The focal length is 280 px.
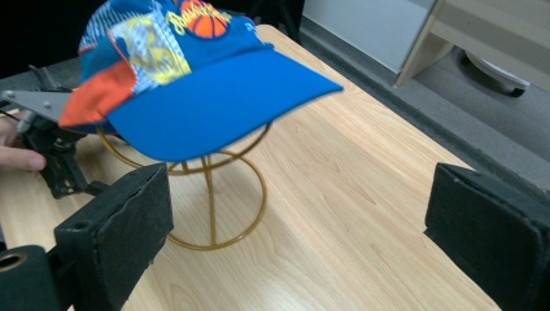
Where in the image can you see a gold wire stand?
(212,195)

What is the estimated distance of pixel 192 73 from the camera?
0.176 meters

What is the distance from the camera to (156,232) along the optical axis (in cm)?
8.2

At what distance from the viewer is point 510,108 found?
1.530m

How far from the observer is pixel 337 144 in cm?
47.4

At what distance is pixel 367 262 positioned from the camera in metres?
0.357

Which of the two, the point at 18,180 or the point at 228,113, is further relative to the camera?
the point at 18,180

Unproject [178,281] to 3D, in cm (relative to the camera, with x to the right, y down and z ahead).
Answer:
(-11.2, 14.8, 32.7)

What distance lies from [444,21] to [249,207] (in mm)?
1341

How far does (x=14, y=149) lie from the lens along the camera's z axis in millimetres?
316

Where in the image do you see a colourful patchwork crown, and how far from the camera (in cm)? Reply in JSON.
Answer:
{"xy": [195, 78], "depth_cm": 17.4}

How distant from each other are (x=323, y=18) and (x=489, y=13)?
85.2 centimetres

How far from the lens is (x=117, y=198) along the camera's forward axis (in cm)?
6.9

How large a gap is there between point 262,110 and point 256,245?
0.839 feet

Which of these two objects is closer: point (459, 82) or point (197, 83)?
point (197, 83)

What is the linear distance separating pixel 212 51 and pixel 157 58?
3.5 cm

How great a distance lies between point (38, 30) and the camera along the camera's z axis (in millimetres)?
1189

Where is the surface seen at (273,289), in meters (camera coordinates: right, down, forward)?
(-0.002, 0.158, 0.330)

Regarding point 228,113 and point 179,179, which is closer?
point 228,113
